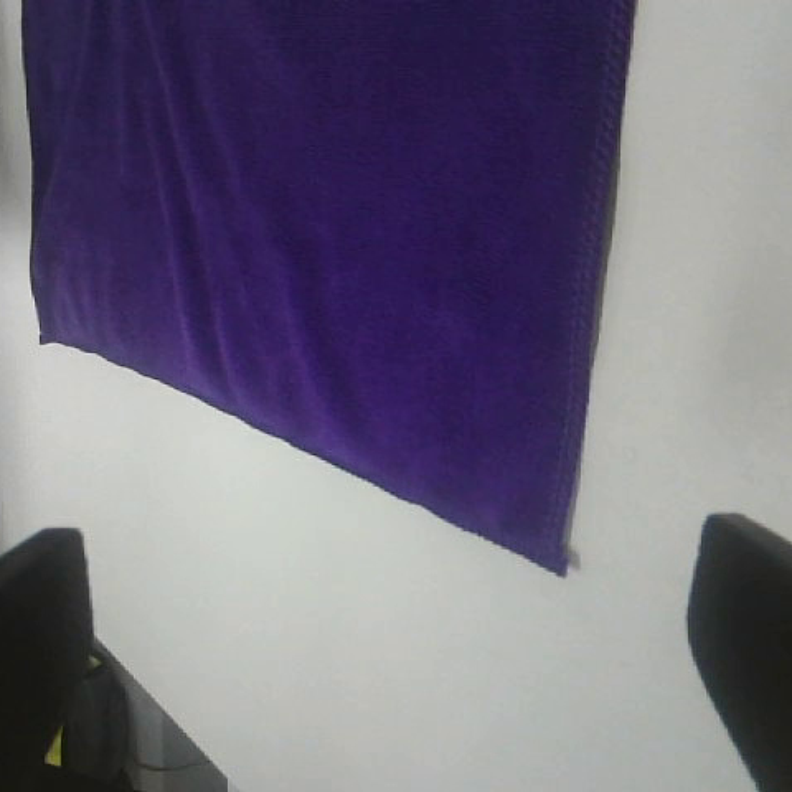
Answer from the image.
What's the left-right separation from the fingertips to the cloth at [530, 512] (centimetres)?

Should be 4 centimetres to the right.

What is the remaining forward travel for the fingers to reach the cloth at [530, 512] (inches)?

About 3 inches.

